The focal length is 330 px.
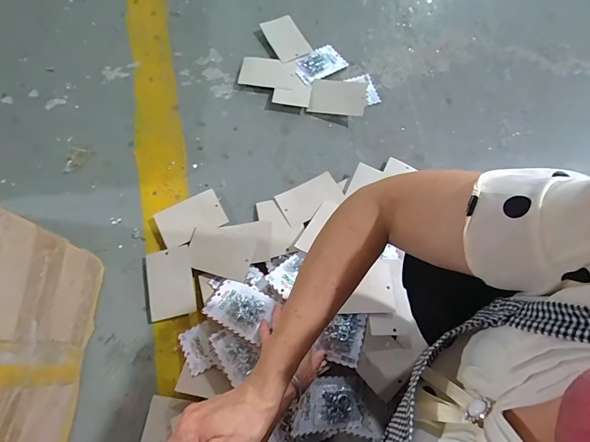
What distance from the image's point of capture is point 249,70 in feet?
2.656

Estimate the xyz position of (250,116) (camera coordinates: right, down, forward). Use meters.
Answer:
(-0.101, -0.239, 0.765)

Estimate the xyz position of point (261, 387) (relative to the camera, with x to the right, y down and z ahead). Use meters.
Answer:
(-0.032, 0.158, 0.316)

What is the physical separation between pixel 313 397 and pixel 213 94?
0.671m

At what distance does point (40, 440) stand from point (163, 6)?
0.939 metres

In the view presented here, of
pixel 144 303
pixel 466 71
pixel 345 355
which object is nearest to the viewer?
pixel 345 355

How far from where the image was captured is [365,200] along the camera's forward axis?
33.7 cm

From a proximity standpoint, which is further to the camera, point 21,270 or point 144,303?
point 144,303

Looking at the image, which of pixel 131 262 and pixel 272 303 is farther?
pixel 131 262

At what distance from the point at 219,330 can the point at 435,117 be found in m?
0.666

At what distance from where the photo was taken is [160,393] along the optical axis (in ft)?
1.888

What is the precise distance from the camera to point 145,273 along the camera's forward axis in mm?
638

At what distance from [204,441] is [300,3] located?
1010mm

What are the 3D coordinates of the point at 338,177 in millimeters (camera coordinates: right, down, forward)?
(97, -96, 742)

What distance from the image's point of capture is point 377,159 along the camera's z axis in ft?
2.434

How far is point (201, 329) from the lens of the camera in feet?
1.996

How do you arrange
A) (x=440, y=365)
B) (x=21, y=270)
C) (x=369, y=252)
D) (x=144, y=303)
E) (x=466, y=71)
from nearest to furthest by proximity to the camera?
(x=440, y=365) < (x=369, y=252) < (x=21, y=270) < (x=144, y=303) < (x=466, y=71)

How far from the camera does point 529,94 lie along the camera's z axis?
2.587 feet

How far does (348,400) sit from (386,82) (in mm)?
693

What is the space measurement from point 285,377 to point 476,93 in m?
0.803

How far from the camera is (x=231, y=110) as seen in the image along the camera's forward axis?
76.5 cm

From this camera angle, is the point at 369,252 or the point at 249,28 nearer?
the point at 369,252

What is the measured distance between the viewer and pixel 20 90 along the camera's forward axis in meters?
0.745
